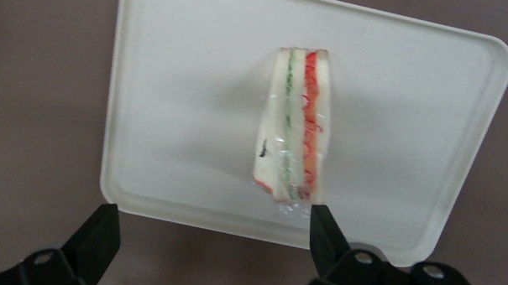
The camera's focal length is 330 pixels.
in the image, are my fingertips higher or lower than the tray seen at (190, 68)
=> Lower.
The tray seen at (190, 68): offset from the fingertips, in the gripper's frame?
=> 3.8 cm to the left, 6.1 cm up, 17.5 cm forward.
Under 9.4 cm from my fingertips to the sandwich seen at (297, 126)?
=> No.
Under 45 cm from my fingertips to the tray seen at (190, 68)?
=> Yes.
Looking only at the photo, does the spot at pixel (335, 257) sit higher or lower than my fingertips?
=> Lower.
